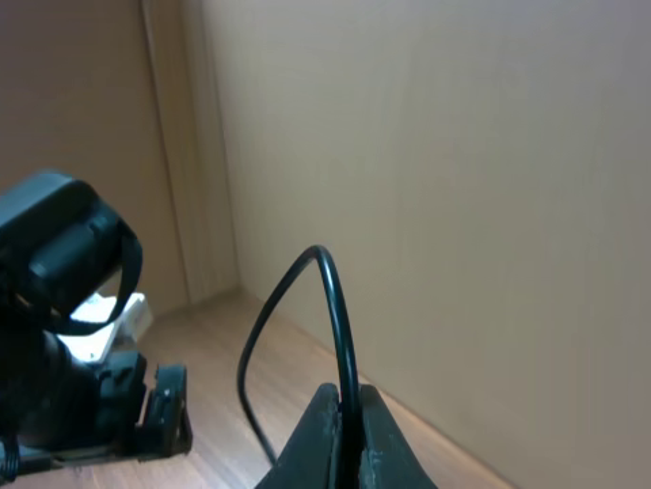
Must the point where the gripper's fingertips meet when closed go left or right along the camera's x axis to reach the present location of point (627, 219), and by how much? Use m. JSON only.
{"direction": "right", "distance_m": 0.240}

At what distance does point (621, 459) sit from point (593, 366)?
9.9cm

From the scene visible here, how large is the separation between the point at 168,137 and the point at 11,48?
0.236 meters

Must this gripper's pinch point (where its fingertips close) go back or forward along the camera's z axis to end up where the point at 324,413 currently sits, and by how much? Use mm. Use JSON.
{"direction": "back", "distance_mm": 18}

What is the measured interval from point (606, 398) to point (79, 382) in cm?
44.1

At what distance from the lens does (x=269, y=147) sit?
2.350 feet

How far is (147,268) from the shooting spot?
2.664ft

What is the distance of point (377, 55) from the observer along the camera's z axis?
19.23 inches

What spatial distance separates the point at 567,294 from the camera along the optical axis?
0.399 m

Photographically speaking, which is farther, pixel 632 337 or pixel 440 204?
pixel 440 204

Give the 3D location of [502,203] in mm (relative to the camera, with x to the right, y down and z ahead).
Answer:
(175, -41, 424)

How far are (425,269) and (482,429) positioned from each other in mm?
215

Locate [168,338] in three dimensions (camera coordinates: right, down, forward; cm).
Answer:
(-28.0, 16.9, 80.5)

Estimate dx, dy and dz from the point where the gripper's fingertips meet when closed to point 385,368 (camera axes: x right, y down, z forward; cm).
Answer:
(8.6, 15.1, 55.9)

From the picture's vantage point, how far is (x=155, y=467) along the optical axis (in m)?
0.572

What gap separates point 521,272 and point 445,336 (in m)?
0.147

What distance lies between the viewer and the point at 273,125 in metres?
0.687

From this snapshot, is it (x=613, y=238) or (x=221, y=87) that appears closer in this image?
(x=613, y=238)

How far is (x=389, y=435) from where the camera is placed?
0.225ft

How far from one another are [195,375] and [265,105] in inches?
17.40

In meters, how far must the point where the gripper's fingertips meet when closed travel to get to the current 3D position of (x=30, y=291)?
0.212

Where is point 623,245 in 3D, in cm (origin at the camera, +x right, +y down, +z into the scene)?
(24.7, 0.1, 34.9)

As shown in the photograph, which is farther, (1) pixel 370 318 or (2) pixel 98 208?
(1) pixel 370 318

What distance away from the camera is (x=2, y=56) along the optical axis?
23.53 inches

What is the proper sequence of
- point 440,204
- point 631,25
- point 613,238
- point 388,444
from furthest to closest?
point 440,204
point 613,238
point 631,25
point 388,444

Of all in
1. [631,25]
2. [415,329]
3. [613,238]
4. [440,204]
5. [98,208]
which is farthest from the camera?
[415,329]

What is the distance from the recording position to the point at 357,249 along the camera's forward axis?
0.622 meters
